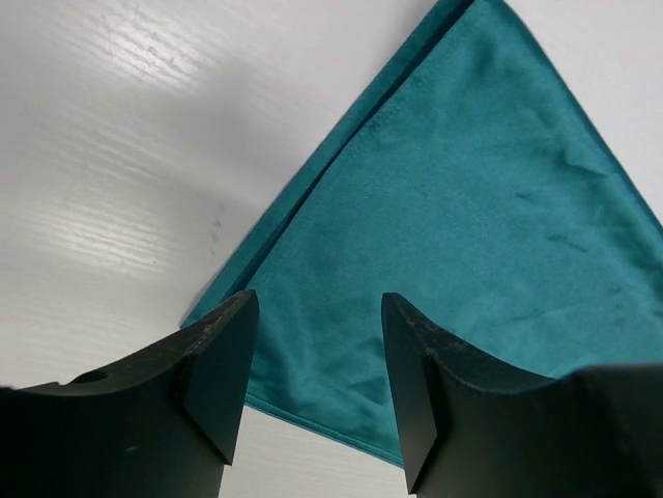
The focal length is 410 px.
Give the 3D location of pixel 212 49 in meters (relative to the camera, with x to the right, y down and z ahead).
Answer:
(-0.052, -0.088, 0.172)

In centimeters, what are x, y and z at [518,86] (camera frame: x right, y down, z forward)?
(9.4, -8.6, 20.6)

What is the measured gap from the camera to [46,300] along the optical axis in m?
0.188

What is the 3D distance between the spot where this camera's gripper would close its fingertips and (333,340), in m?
0.093

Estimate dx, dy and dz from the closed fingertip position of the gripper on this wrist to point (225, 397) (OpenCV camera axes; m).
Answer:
(-0.024, 0.022, -0.040)

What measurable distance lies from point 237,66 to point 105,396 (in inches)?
6.24

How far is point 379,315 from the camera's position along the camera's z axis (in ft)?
0.788

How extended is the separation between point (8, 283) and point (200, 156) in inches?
4.08

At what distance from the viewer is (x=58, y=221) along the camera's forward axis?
178mm

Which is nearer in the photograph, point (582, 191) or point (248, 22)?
point (248, 22)

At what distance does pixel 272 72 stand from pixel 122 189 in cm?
8.5

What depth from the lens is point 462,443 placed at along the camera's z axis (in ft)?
0.201

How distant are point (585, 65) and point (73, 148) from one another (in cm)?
26.4

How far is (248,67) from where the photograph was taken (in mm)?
178

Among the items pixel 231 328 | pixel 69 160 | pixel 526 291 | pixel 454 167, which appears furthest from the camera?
pixel 526 291

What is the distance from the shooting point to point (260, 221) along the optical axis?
20.0 centimetres

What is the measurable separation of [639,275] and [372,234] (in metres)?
0.214

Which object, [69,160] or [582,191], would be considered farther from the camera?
[582,191]

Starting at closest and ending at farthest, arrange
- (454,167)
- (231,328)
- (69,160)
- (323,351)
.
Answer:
1. (231,328)
2. (69,160)
3. (454,167)
4. (323,351)

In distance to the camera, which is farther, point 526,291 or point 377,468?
point 377,468

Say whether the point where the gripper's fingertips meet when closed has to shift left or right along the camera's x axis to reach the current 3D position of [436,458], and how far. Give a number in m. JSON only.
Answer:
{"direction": "right", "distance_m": 0.025}

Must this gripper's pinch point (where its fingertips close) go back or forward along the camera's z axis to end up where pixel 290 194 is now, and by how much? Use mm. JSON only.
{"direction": "forward", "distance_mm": 49}

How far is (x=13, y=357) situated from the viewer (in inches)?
7.56

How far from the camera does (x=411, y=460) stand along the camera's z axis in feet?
0.329

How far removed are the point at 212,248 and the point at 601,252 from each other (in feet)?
0.826

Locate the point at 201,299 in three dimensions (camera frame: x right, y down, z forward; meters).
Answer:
(-0.068, 0.023, 0.208)

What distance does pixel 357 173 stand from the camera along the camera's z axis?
0.200m
